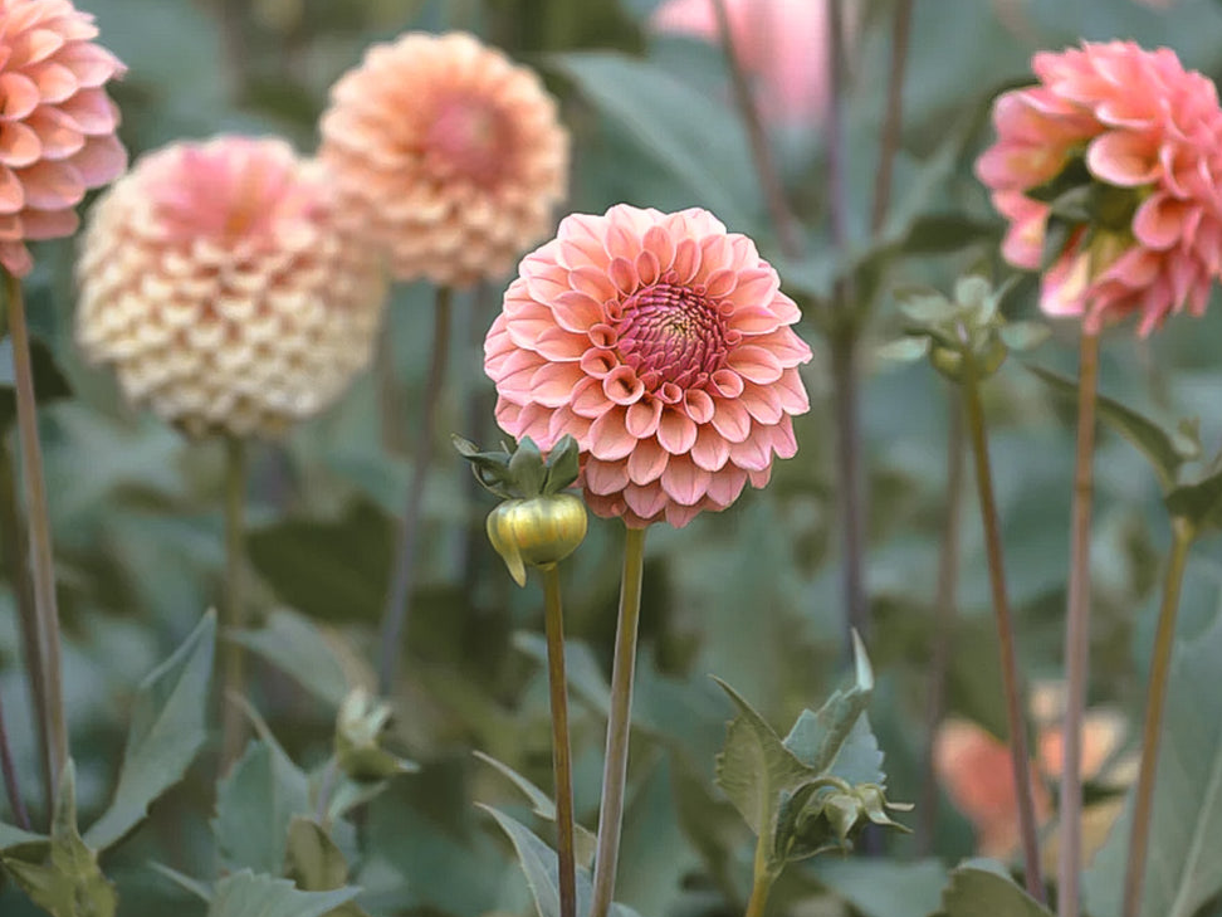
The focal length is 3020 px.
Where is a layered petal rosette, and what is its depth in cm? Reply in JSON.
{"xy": [653, 359], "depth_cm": 81.2}
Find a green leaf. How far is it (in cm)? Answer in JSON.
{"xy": [1208, 796], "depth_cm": 98.4}
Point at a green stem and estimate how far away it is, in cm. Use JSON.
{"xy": [1079, 645], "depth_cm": 93.6}
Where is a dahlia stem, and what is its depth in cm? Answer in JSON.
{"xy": [841, 195], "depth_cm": 117.5}
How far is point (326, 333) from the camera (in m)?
1.073
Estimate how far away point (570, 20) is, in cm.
128.4
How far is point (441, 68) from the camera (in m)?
1.050
